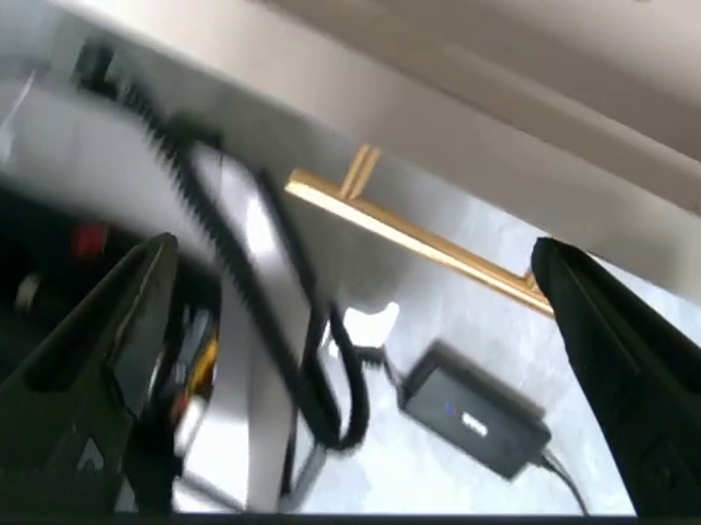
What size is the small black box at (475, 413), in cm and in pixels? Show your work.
Real span ≈ 22.5 cm
Endpoints: (412, 371), (537, 454)
Apparent span = √((537 − 412)² + (454 − 371)²) = 150 px
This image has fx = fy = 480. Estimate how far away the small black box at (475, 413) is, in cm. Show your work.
Distance from the camera = focal length × real span ÷ apparent span = 480 × 22.5 ÷ 150 = 72.0 cm
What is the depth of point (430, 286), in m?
0.673
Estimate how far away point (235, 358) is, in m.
0.451
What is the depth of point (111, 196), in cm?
43.1
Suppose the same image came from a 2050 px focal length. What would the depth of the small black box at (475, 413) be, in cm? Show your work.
Distance from the camera = focal length × real span ÷ apparent span = 2050 × 22.5 ÷ 150 = 307.5 cm
